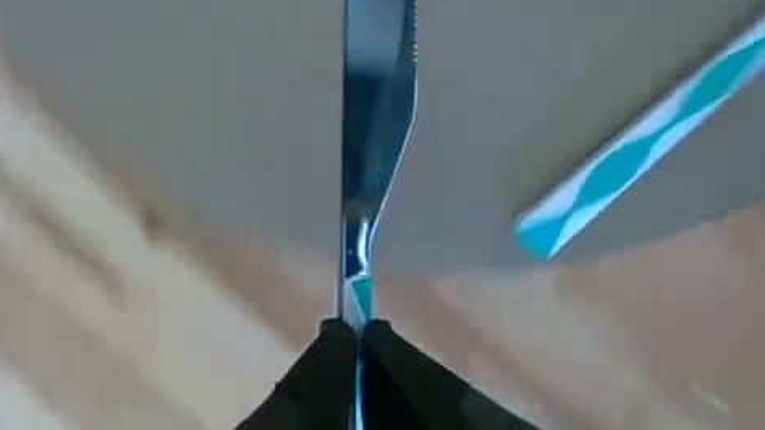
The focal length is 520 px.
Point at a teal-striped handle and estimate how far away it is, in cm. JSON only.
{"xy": [549, 225], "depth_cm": 17.3}
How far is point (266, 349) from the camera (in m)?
0.201
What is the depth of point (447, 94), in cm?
16.9
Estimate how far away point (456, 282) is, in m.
0.185
